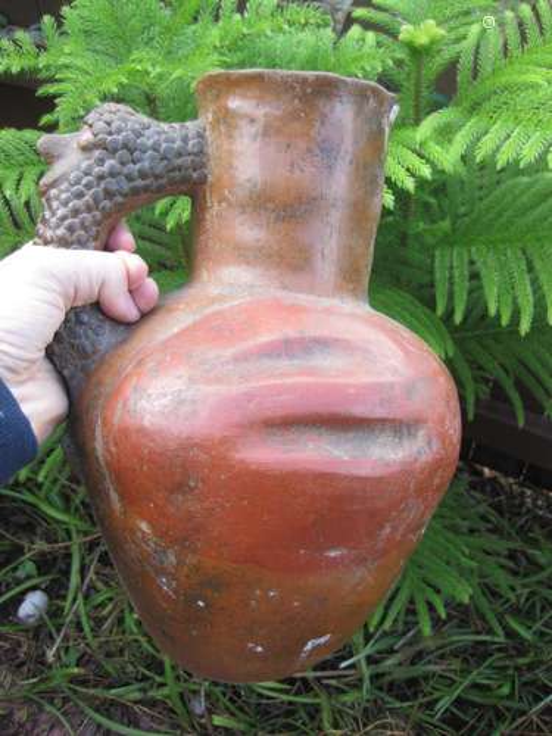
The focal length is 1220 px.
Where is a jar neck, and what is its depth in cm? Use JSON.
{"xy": [290, 181], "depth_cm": 72.1}
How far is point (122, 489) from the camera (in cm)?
68.4
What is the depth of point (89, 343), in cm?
73.3
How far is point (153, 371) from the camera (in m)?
0.678
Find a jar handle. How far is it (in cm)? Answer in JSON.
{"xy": [102, 200], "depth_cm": 72.0}
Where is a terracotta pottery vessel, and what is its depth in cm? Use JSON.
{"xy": [253, 376], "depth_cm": 66.1}
